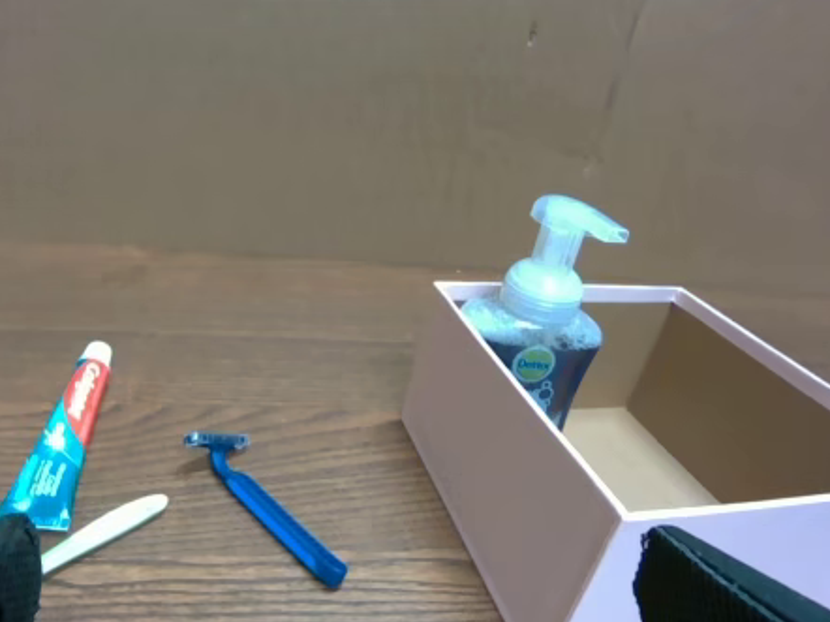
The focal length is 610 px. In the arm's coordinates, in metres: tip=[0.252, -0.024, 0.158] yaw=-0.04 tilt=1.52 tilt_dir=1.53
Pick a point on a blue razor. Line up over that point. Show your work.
Blue razor: pixel (222, 442)
Where the gripper would land: below the image
Error right in the image: about -0.046 m
Error up in the image: about 0.208 m
Image right, in the arm's axes = (cos(yaw), sin(yaw)) = (cos(-0.04), sin(-0.04)) = (0.999, -0.040)
Image up, in the arm's axes = (-sin(yaw), cos(yaw)) = (0.040, 0.999)
Move = error right * image right + error up * image up = -0.046 * (0.999, -0.040) + 0.208 * (0.040, 0.999) = (-0.038, 0.210) m
New position = tip + move = (0.252, -0.024) + (-0.038, 0.210) = (0.214, 0.186) m
Length of the move = sqrt((-0.038)^2 + 0.210^2) = 0.213 m
Lined up to begin with (within 0.02 m)? 0.213 >= 0.02, so no
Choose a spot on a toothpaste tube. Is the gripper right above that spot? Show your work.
Toothpaste tube: pixel (38, 497)
Where the gripper would land: below the image
Error right in the image: about -0.126 m
Error up in the image: about 0.150 m
Image right, in the arm's axes = (cos(yaw), sin(yaw)) = (cos(-0.04), sin(-0.04)) = (0.999, -0.040)
Image up, in the arm's axes = (-sin(yaw), cos(yaw)) = (0.040, 0.999)
Move = error right * image right + error up * image up = -0.126 * (0.999, -0.040) + 0.150 * (0.040, 0.999) = (-0.120, 0.155) m
New position = tip + move = (0.252, -0.024) + (-0.120, 0.155) = (0.132, 0.131) m
Length of the move = sqrt((-0.120)^2 + 0.155^2) = 0.196 m
Lined up (within 0.02 m)? 0.196 >= 0.02, so no
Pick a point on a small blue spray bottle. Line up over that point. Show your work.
Small blue spray bottle: pixel (532, 322)
Where the gripper would land: below the image
Error right in the image: about 0.110 m
Error up in the image: about 0.221 m
Image right, in the arm's axes = (cos(yaw), sin(yaw)) = (cos(-0.04), sin(-0.04)) = (0.999, -0.040)
Image up, in the arm's axes = (-sin(yaw), cos(yaw)) = (0.040, 0.999)
Move = error right * image right + error up * image up = 0.110 * (0.999, -0.040) + 0.221 * (0.040, 0.999) = (0.119, 0.216) m
New position = tip + move = (0.252, -0.024) + (0.119, 0.216) = (0.371, 0.192) m
Length of the move = sqrt(0.119^2 + 0.216^2) = 0.247 m
Lined up to begin with (within 0.02 m)? 0.247 >= 0.02, so no
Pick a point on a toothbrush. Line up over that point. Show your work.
Toothbrush: pixel (136, 513)
Where the gripper would land: below the image
Error right in the image: about -0.079 m
Error up in the image: about 0.151 m
Image right, in the arm's axes = (cos(yaw), sin(yaw)) = (cos(-0.04), sin(-0.04)) = (0.999, -0.040)
Image up, in the arm's axes = (-sin(yaw), cos(yaw)) = (0.040, 0.999)
Move = error right * image right + error up * image up = -0.079 * (0.999, -0.040) + 0.151 * (0.040, 0.999) = (-0.073, 0.154) m
New position = tip + move = (0.252, -0.024) + (-0.073, 0.154) = (0.179, 0.130) m
Length of the move = sqrt((-0.073)^2 + 0.154^2) = 0.170 m
Lined up to begin with (within 0.02 m)? 0.170 >= 0.02, so no
